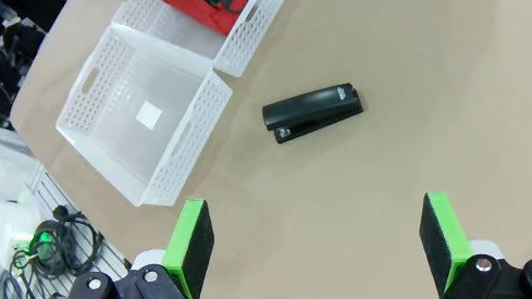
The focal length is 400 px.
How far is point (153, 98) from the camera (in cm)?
62.8
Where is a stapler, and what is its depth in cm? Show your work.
Position in the image: (312, 112)
Edge pixels: (266, 126), (358, 96)
Size in the image = sqrt((358 - 266)^2 + (126 - 96)^2) = 97 px
Real size ≈ 11.5 cm
Distance from the camera = focal length * real size / size in the image = 400 * 11.5 / 97 = 47.4 cm
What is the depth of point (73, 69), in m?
0.772
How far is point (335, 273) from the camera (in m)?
0.421
